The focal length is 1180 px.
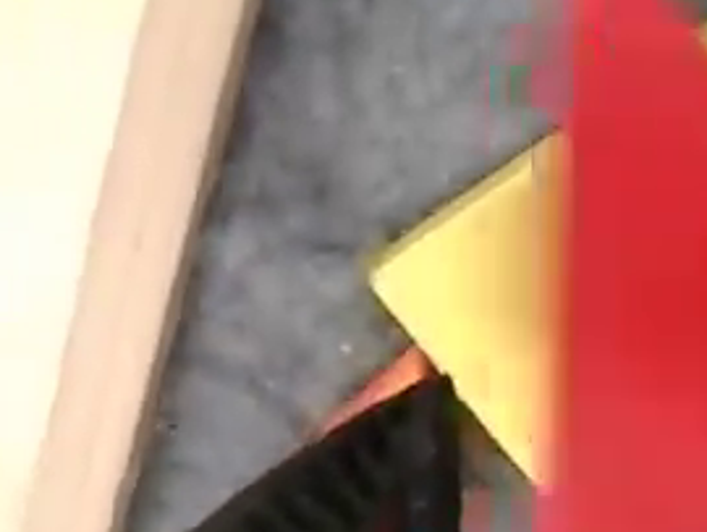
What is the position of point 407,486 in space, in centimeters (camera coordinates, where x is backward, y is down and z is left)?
(-11.5, 2.1, -0.5)

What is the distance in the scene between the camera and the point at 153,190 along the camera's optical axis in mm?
136

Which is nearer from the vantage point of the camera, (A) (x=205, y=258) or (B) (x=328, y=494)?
(B) (x=328, y=494)

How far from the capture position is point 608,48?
0.120 metres

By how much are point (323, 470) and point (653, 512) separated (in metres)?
0.043

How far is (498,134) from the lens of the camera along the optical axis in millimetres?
136

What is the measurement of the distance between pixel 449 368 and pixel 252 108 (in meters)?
0.038

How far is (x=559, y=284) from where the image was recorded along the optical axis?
128 mm

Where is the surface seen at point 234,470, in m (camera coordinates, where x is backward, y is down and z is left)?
(-0.156, 0.026, 0.015)

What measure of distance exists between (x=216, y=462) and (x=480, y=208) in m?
0.050

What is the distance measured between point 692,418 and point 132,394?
0.217 feet

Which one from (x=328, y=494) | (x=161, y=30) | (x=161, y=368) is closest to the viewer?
(x=328, y=494)

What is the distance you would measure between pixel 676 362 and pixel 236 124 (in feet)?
0.187

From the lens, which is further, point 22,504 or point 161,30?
point 22,504

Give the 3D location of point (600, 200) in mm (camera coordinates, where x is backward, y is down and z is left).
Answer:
(-123, -7, -26)

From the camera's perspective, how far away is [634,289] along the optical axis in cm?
12.5

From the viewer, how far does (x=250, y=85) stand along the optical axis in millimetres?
138

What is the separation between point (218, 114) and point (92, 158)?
18mm

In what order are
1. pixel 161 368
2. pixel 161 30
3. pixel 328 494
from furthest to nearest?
pixel 161 368 > pixel 161 30 > pixel 328 494

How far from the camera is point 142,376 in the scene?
0.480ft

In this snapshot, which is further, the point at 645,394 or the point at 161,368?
the point at 161,368

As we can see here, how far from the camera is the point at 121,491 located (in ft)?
0.501

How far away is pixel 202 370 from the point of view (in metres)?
0.152
